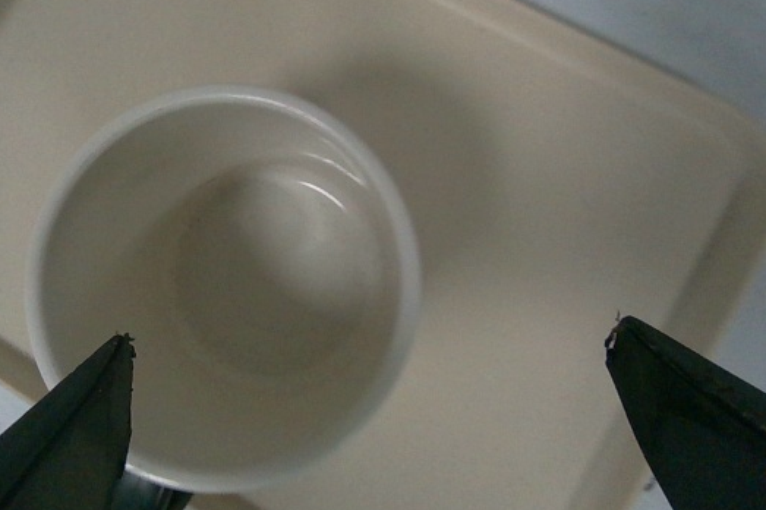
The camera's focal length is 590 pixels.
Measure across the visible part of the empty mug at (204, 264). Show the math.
Physical span ≈ 9.3 cm
Edges: (90, 148), (361, 424)
Span in pixels = √((361 − 90)² + (424 − 148)²) = 387 px
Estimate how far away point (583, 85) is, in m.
0.209
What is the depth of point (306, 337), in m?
0.212
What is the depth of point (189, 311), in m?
0.218
